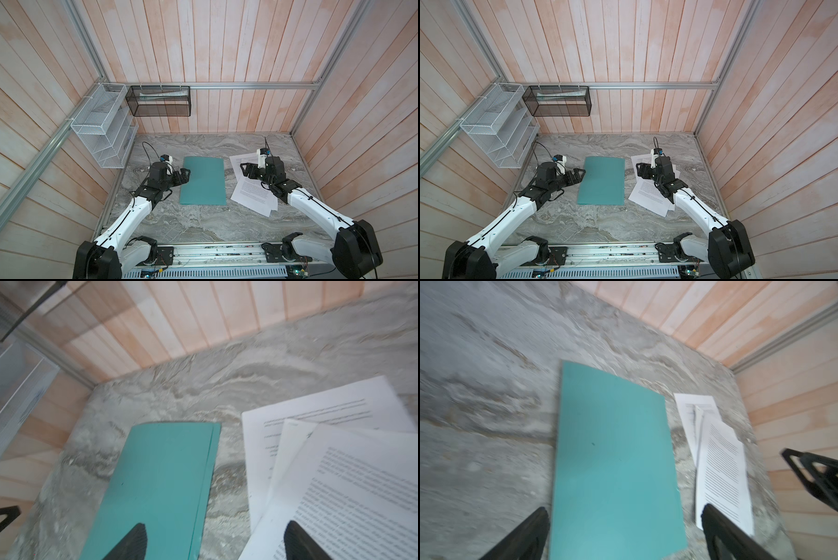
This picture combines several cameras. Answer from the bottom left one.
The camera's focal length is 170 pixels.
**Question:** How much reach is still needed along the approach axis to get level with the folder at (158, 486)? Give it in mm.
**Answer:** Around 201mm forward.

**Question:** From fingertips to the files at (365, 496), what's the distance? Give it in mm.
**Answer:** 208mm, roughly.

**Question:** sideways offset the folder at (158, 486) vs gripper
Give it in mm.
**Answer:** 103mm left, roughly.

